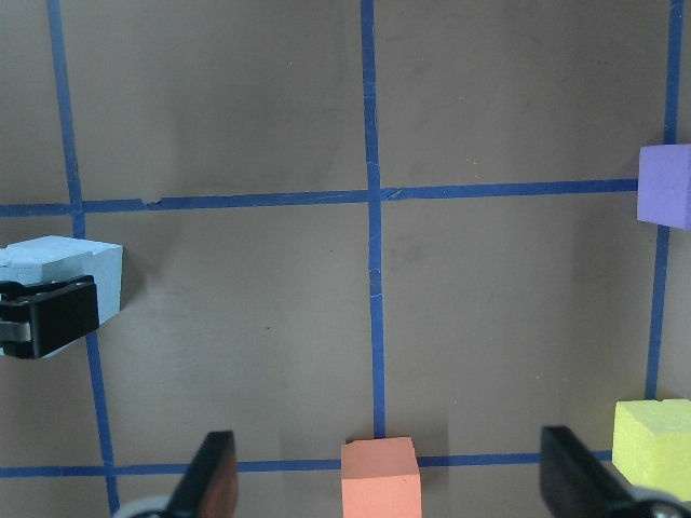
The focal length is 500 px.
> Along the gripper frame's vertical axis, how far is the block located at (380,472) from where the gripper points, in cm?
down 13.3 cm
